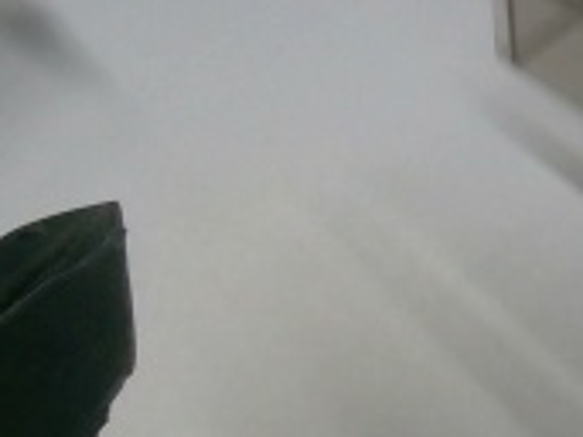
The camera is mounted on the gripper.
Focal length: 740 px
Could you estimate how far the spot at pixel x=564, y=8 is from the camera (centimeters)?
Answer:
14.4
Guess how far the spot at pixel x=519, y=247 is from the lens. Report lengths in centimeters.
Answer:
22.2
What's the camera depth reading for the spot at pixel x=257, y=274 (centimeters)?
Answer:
24.0
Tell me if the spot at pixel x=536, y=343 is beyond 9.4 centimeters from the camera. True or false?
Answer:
true
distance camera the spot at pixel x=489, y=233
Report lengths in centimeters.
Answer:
22.8
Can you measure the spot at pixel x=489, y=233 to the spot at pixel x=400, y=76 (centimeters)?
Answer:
8.3
